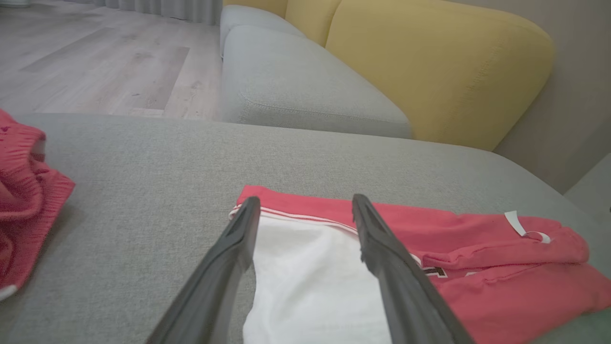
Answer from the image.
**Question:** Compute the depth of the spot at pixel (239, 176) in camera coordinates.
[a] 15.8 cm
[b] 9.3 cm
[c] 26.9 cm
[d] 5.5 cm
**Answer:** c

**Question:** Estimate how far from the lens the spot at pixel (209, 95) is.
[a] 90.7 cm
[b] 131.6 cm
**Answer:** b

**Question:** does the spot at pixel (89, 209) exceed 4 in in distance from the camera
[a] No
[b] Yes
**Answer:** b

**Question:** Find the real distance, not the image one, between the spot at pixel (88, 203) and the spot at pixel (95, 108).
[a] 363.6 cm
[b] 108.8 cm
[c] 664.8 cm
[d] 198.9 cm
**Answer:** b

